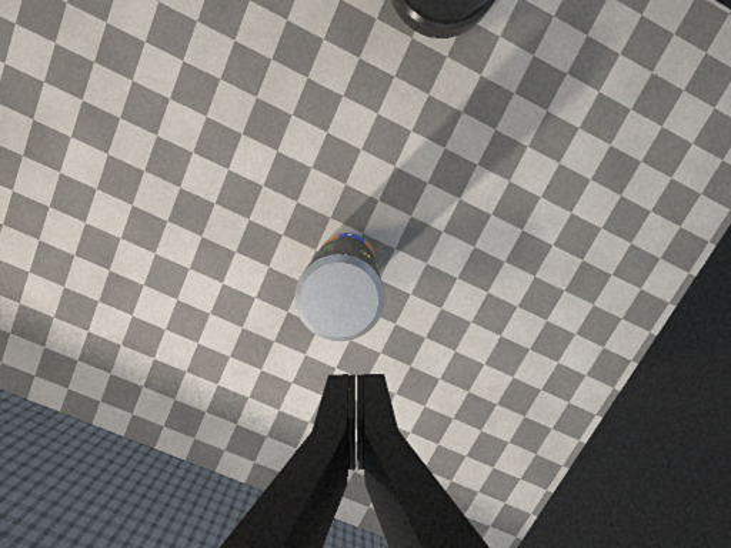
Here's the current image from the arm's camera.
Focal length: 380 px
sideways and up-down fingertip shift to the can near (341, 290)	9 mm left, then 10 mm up
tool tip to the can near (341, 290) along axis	93 mm
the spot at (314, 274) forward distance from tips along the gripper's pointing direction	94 mm
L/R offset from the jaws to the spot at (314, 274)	24 mm left
